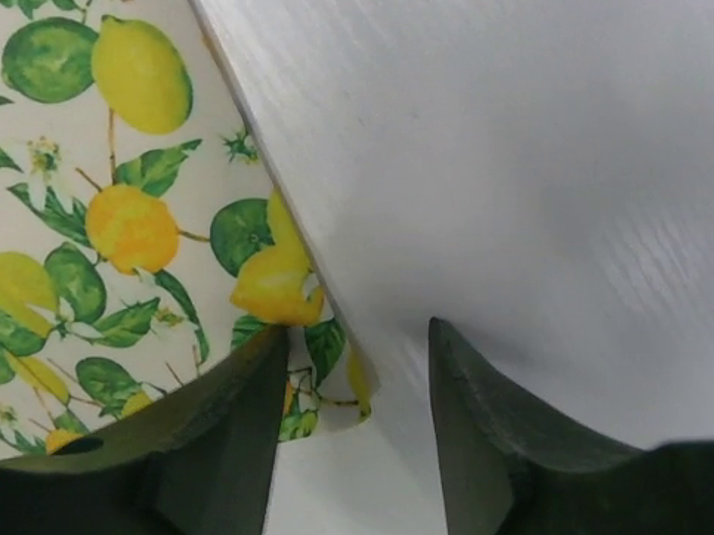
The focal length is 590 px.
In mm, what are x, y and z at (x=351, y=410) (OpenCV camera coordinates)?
(-2, 41, 170)

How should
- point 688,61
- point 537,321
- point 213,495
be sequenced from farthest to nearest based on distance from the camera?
point 537,321, point 688,61, point 213,495

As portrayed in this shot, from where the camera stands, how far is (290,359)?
16.8 centimetres

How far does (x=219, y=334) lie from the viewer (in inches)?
6.74

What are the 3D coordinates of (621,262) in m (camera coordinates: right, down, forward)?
(0.062, -0.001, 0.135)

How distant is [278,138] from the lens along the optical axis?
5.64 inches

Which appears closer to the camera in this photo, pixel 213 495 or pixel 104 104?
pixel 213 495

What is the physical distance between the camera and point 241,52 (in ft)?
0.450

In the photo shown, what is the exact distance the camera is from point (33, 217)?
0.557 feet

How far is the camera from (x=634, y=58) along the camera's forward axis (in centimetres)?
11.8

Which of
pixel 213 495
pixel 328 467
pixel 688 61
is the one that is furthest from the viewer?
pixel 328 467

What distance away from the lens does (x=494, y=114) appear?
0.129 m

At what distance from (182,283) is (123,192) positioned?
0.095ft

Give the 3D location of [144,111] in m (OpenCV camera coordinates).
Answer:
(-0.054, -0.040, 0.149)

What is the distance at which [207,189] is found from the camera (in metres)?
0.153

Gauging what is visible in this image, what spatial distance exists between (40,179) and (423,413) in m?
0.124

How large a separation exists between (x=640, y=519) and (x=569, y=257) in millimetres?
110

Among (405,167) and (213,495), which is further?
(405,167)

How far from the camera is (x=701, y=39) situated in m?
0.114

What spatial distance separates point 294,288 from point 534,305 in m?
0.062

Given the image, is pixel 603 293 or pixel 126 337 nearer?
pixel 603 293

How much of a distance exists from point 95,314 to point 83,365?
21mm

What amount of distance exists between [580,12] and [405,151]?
47 mm
